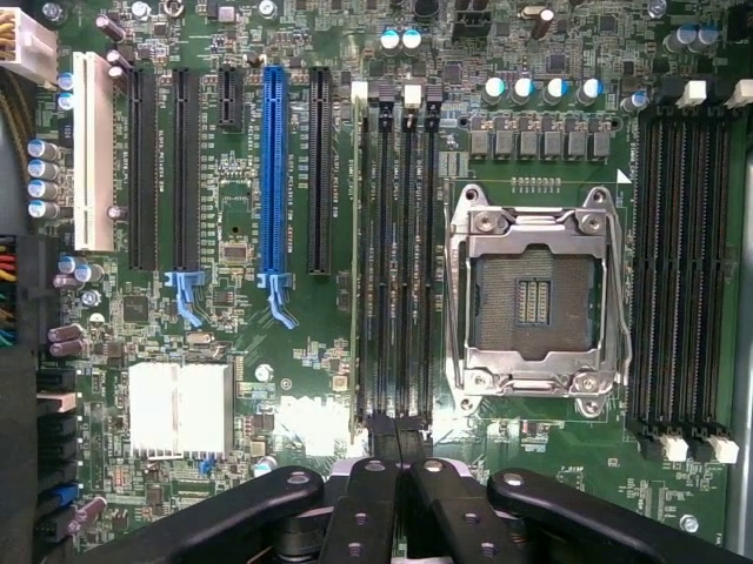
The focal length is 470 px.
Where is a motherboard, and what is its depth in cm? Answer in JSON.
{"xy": [451, 217], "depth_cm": 20.6}
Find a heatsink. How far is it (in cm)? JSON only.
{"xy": [179, 404], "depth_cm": 20.5}
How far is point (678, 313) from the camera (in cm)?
20.3
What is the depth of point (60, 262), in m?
0.209
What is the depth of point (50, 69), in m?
0.208
